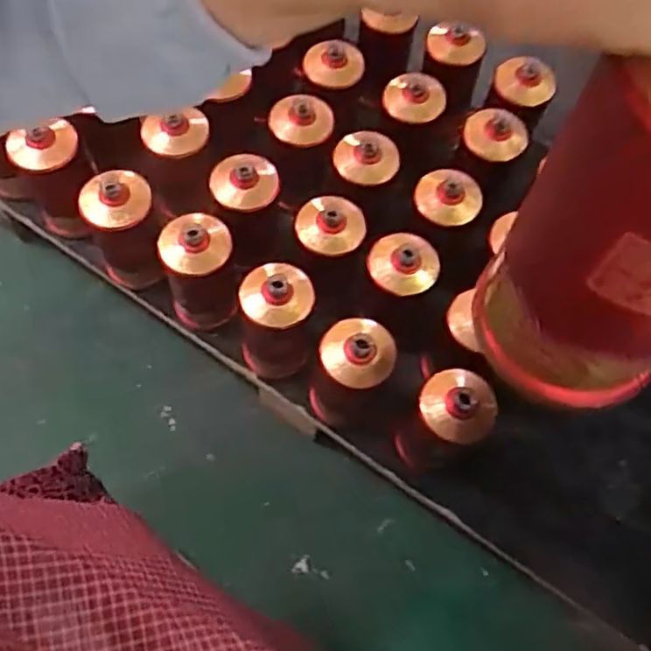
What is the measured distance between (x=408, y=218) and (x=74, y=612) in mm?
774

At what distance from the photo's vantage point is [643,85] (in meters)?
0.18

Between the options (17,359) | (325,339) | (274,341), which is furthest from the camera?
(17,359)

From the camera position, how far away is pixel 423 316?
0.97m

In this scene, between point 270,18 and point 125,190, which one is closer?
point 270,18

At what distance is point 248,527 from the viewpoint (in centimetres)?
93.4

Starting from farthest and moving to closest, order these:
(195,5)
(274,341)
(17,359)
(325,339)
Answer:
(17,359)
(274,341)
(325,339)
(195,5)

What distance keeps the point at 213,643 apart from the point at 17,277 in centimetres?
86.5

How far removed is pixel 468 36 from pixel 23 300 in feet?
2.58

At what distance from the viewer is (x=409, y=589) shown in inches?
36.42

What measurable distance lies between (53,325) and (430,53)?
2.330ft

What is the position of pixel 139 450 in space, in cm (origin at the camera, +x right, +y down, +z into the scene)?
(-27.5, 18.4, 96.7)

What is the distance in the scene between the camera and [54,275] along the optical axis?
3.423 ft

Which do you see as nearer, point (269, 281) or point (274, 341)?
point (269, 281)

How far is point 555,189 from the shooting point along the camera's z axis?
0.24 m

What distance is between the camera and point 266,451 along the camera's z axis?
96.5 cm

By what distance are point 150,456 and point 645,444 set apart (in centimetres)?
68.8

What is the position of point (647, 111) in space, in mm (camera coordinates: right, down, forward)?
(89, -59, 181)

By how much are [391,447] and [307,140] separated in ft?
1.42

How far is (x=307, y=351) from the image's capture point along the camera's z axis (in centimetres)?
89.6

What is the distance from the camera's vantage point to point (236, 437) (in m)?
0.97

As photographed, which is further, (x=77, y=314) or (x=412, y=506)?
(x=77, y=314)

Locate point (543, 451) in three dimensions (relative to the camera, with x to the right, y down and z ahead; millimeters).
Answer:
(298, 172, 891)
